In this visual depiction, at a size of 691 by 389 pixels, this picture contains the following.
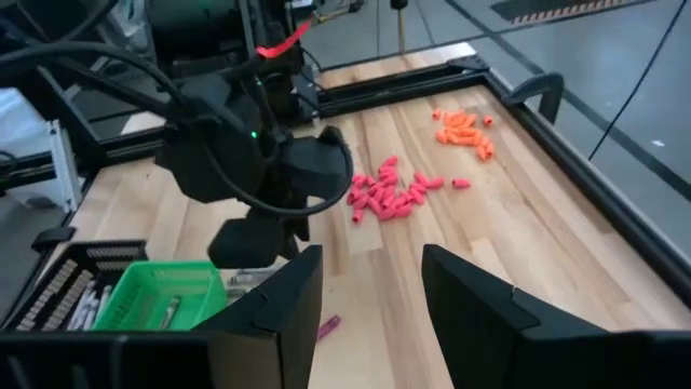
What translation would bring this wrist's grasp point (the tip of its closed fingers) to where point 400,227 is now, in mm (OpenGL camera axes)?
(61, -19, -328)

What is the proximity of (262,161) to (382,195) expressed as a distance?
25.9 cm

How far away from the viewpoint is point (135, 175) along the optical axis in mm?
611

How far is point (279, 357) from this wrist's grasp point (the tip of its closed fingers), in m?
0.06

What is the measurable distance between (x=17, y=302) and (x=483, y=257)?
23.07 inches

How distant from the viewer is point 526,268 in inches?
14.64

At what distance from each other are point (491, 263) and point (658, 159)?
171.8 centimetres

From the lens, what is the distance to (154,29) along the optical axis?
24.2cm

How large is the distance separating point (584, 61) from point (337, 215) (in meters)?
2.49

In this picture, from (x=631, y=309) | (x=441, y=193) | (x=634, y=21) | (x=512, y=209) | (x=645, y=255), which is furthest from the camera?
(x=634, y=21)

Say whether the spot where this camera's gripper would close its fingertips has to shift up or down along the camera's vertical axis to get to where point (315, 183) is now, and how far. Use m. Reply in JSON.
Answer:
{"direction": "up", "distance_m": 0.030}

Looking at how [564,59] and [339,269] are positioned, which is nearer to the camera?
[339,269]

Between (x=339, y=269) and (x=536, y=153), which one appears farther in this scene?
(x=536, y=153)

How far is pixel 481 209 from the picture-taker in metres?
0.44

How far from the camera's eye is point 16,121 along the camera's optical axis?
1529mm

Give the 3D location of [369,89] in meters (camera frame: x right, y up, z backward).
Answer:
(0.052, 0.202, -0.660)

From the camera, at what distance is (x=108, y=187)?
59.8cm

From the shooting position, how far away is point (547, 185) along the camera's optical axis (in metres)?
0.45

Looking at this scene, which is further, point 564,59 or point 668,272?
point 564,59

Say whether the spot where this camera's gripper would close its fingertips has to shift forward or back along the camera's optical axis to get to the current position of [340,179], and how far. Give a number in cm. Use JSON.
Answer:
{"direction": "forward", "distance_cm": 18.7}

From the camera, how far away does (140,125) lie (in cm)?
72.6

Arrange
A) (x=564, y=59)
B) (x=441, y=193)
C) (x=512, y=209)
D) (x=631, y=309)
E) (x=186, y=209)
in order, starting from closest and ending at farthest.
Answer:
(x=631, y=309), (x=512, y=209), (x=441, y=193), (x=186, y=209), (x=564, y=59)

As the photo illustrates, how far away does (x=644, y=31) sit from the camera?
2.35 metres

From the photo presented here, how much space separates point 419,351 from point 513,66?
2463 millimetres

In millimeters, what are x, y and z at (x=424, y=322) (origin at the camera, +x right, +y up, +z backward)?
(82, -125, -348)

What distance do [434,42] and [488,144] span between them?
2485mm

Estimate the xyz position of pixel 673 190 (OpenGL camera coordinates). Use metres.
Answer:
(1.349, 0.025, -1.416)
